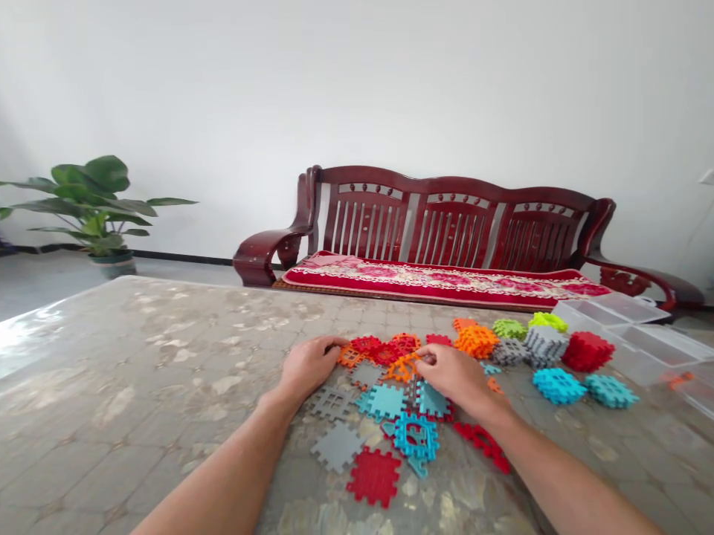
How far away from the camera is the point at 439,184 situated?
3.970ft

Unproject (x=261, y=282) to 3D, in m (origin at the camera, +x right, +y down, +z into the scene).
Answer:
(-0.355, 0.076, 0.953)

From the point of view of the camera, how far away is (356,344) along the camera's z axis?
1.489ft

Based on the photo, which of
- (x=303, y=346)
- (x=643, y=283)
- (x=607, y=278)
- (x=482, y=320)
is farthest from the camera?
(x=607, y=278)

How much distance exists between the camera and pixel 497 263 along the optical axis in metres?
1.299

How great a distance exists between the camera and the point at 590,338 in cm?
38.0

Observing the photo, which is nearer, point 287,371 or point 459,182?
point 287,371

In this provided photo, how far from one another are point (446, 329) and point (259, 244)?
75.8 centimetres

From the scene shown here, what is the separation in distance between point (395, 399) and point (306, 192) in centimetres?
125.8

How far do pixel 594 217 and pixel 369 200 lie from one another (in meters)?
1.267

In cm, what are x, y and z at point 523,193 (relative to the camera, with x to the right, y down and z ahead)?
(93.0, -55.2, 118.0)

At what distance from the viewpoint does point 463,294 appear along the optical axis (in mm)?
902

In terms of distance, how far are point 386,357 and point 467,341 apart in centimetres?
15.6

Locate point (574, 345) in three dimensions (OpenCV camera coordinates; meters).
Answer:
(0.417, 0.201, 0.398)

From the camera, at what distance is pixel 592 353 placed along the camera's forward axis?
14.47 inches

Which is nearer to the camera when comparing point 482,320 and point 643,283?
point 482,320

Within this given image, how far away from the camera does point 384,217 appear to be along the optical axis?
1.321 m

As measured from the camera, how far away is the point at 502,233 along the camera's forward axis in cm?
124.4

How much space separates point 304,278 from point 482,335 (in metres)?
0.721

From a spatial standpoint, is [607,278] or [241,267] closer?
[241,267]

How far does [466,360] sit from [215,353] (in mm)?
419

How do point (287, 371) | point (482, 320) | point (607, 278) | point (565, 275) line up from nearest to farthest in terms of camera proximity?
point (287, 371)
point (482, 320)
point (607, 278)
point (565, 275)

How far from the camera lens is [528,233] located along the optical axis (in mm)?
1236
